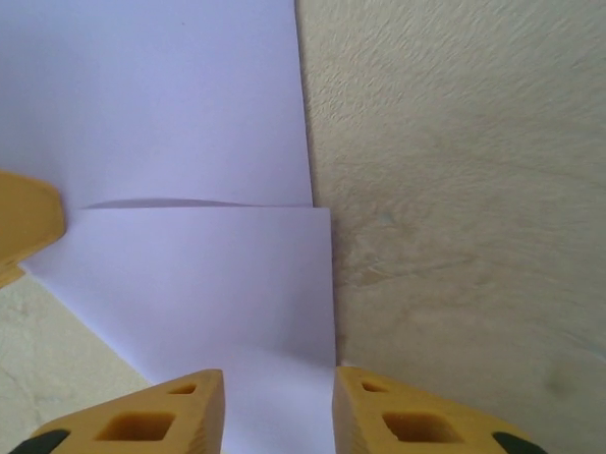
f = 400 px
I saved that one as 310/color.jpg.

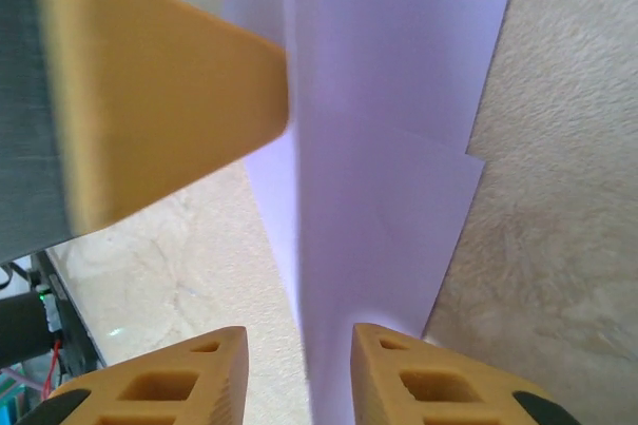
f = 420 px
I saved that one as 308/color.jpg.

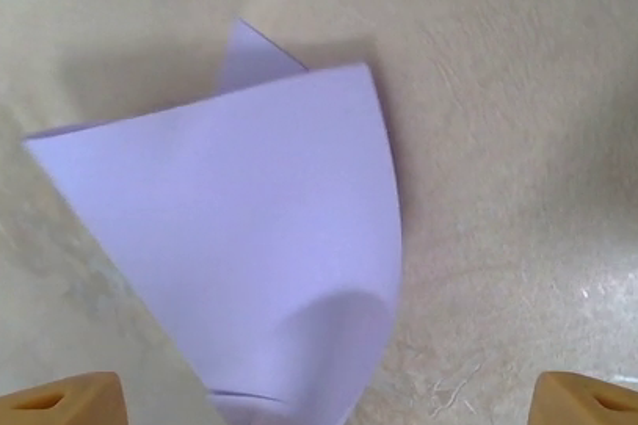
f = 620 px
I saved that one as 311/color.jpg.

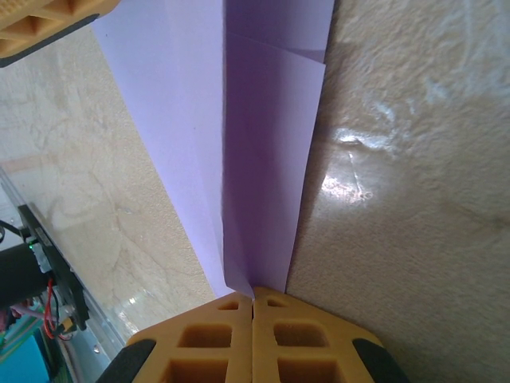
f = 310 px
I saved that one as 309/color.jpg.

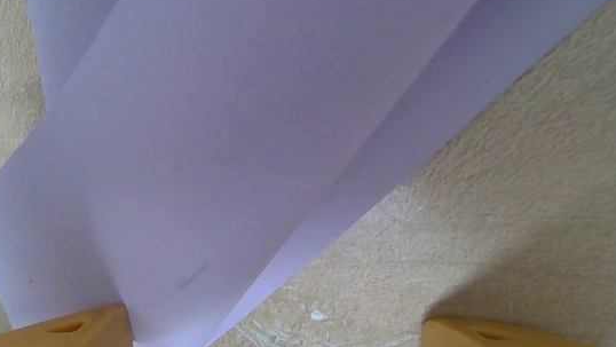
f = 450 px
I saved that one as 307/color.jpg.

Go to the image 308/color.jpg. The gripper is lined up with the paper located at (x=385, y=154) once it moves 0.020 m right and 0.036 m up.
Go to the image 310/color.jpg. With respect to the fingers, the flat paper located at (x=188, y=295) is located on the left.
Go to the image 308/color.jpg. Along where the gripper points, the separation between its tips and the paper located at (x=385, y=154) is 0.025 m.
